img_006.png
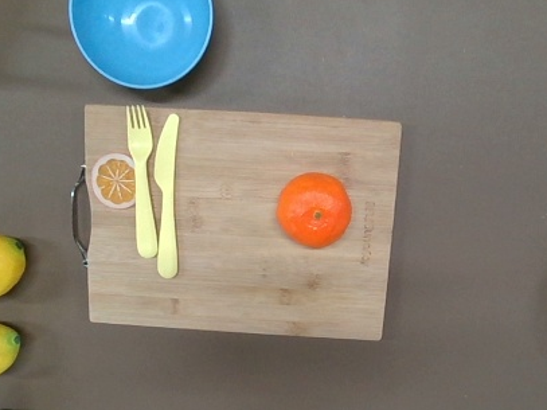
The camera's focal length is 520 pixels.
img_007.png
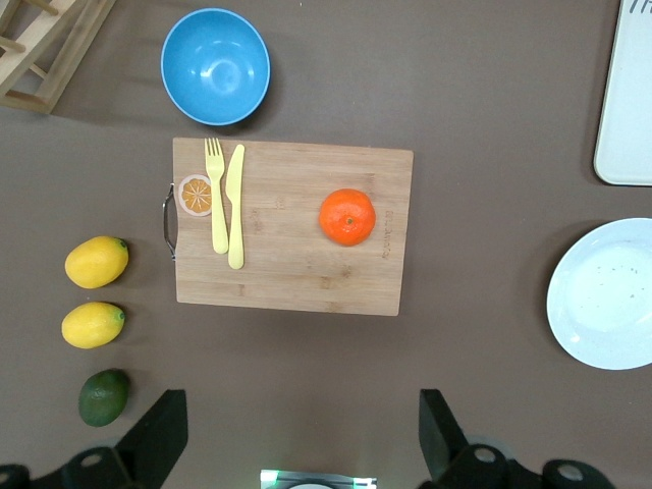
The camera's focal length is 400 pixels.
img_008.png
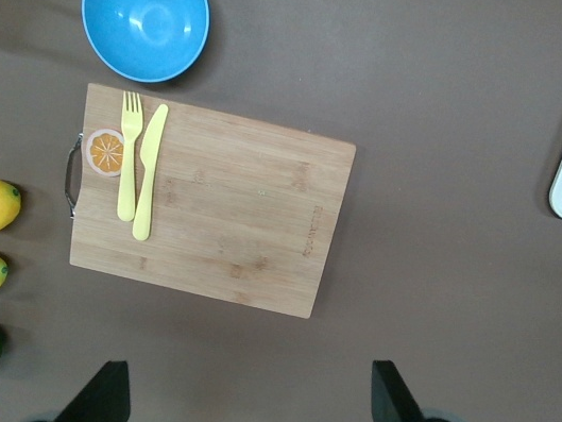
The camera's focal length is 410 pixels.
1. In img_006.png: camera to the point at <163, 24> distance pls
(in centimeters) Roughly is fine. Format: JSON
{"result_cm": 54}
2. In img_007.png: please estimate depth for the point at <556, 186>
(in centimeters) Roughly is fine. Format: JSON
{"result_cm": 55}
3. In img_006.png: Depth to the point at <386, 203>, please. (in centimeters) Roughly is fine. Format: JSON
{"result_cm": 55}
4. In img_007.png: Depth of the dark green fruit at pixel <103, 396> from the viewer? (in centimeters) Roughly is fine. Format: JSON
{"result_cm": 56}
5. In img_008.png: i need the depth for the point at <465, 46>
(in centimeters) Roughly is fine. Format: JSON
{"result_cm": 48}
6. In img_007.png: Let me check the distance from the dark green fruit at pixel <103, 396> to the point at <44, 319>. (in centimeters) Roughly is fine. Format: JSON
{"result_cm": 16}
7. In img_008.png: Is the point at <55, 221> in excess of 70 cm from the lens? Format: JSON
{"result": false}
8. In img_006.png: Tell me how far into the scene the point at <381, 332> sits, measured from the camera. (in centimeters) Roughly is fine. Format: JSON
{"result_cm": 56}
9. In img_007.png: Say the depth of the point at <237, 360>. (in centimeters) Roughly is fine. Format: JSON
{"result_cm": 61}
